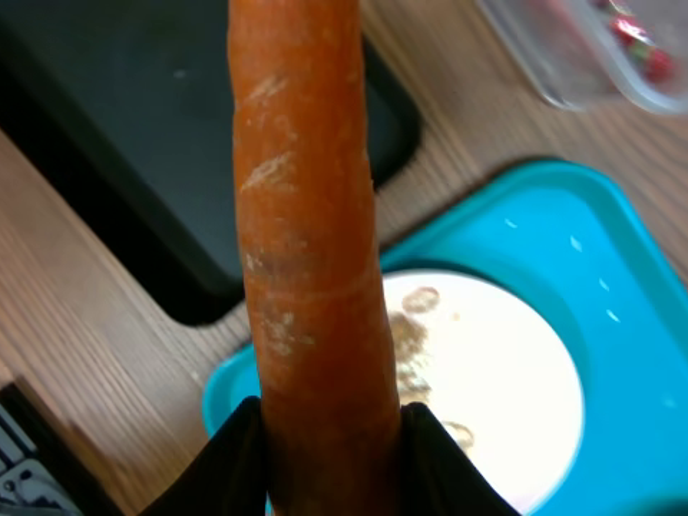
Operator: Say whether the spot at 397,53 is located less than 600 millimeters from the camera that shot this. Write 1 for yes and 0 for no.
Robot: 1
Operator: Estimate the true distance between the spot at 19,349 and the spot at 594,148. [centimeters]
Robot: roughly 41.2 centimeters
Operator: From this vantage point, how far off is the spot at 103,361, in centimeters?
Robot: It's roughly 33.2 centimeters from the lens.
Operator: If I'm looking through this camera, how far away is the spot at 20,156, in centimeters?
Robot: It's about 30.4 centimeters away.
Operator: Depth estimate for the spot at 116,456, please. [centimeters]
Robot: Depth: 35.0 centimeters.
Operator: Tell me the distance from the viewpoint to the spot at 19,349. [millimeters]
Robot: The depth is 337 millimeters.
